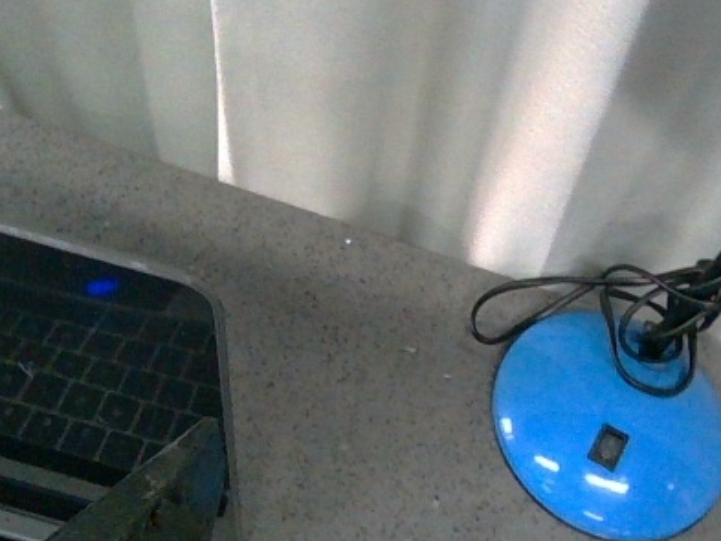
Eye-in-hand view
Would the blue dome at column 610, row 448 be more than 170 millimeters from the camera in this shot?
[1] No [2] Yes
[2] Yes
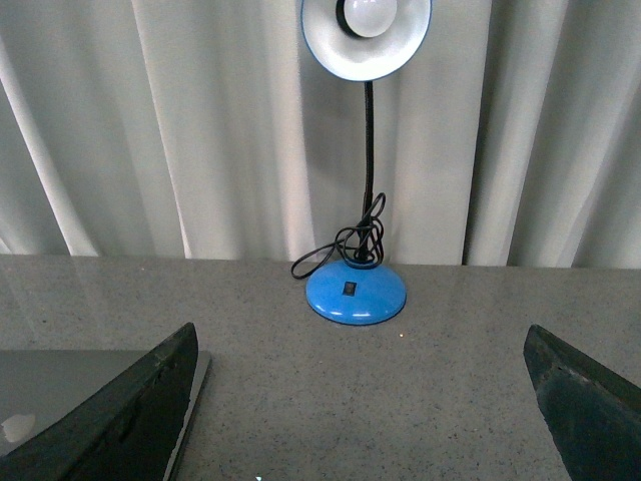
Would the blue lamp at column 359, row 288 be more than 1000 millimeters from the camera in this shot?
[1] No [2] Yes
[1] No
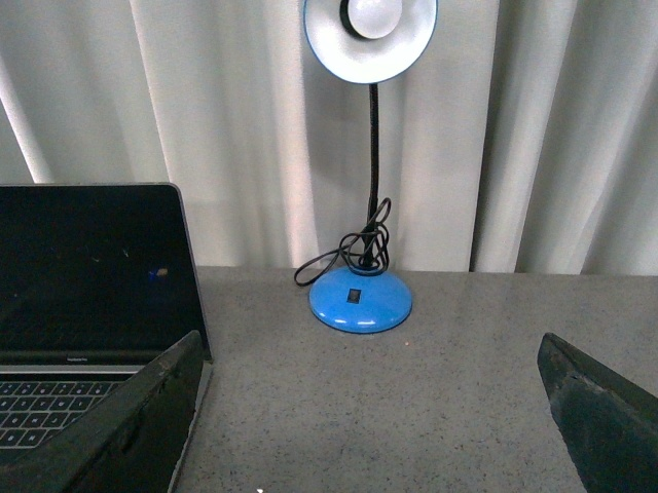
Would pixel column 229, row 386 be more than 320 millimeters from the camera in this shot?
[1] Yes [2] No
[1] Yes
